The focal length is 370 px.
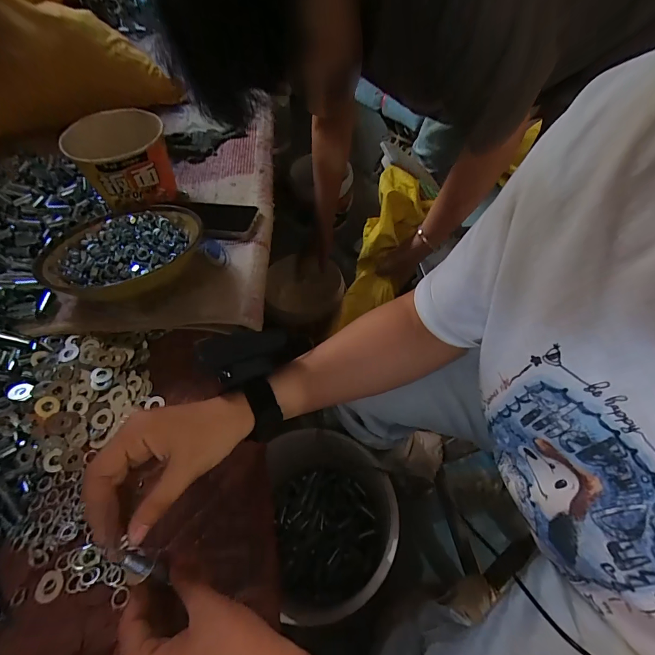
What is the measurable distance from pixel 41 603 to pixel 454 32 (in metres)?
0.648

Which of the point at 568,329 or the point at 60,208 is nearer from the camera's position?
the point at 568,329

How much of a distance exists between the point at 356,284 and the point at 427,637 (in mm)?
572

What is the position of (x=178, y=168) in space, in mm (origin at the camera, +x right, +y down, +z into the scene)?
(-273, -291, 672)

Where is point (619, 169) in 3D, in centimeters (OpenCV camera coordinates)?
(14.5, -7.9, 18.2)

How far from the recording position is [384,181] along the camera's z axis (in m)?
0.649

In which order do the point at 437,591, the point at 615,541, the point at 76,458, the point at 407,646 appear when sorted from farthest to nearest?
the point at 437,591, the point at 407,646, the point at 76,458, the point at 615,541

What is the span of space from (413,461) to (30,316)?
0.637 meters

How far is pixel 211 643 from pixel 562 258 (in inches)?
12.05

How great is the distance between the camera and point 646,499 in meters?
0.211

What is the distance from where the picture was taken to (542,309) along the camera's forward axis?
0.236 metres

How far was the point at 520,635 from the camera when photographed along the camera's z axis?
11.77 inches

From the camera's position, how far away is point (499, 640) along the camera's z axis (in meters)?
0.301

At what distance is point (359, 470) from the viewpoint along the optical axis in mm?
754

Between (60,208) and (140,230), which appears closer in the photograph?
(140,230)

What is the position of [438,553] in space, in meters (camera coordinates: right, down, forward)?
(0.224, 0.455, 0.738)

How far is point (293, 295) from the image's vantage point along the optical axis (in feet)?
2.990

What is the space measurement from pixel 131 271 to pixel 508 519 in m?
0.837

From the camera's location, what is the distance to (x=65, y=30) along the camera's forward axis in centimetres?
69.7

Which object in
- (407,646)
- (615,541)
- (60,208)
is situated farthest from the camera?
(60,208)

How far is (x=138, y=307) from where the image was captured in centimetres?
43.6

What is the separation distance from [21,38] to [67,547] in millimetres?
916
